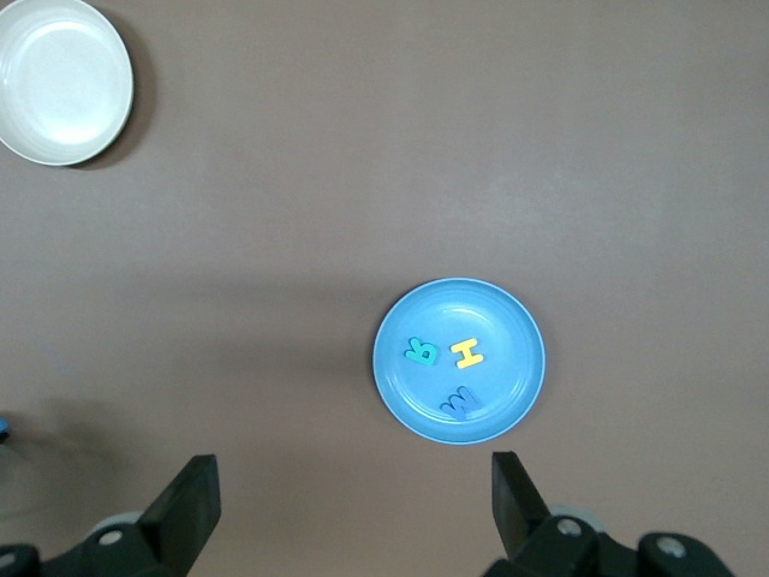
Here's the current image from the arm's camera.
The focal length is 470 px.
1. Determine the axial distance between the fingertips and the blue plate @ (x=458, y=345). Reply in plain English.
About 38.4 cm.
2. Is the target, the blue plate, left or right of where the fingers are? Reply in plain English.
Right, no doubt.
